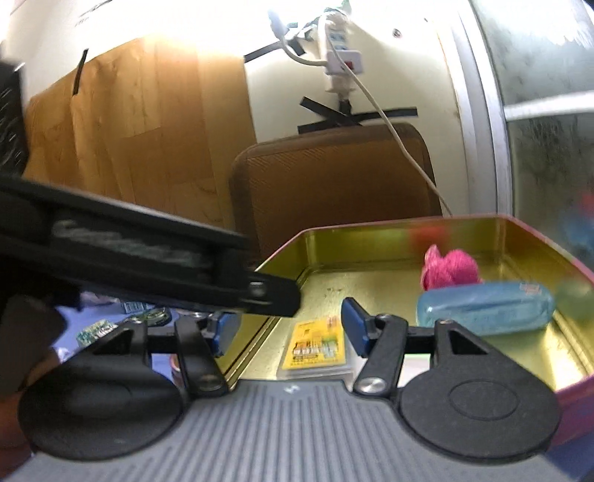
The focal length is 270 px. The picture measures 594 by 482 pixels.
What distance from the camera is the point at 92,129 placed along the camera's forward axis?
0.46m

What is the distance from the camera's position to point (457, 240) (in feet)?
1.10

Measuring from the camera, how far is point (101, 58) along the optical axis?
16.44 inches

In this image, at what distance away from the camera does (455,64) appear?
1.307 ft

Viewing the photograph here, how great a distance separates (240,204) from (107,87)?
1.339 feet

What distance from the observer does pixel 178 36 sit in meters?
0.41

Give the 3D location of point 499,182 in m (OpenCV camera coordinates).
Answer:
(0.412, -0.109, 0.419)

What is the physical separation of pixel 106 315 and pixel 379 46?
0.70 metres

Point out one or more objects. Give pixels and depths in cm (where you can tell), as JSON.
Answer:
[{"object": "pack", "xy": [315, 348]}, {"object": "pompom", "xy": [449, 272], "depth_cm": 24.6}]

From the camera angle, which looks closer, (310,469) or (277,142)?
(310,469)

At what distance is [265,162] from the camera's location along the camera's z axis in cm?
45.5

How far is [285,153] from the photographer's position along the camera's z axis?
17.78 inches

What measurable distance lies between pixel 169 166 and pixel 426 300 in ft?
1.57

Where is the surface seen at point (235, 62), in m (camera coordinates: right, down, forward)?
(-0.101, -0.327, 0.432)

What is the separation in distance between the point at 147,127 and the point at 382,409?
57.0 cm

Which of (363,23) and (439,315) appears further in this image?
(363,23)

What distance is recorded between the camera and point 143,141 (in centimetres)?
46.8

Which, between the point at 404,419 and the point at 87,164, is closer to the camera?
the point at 404,419
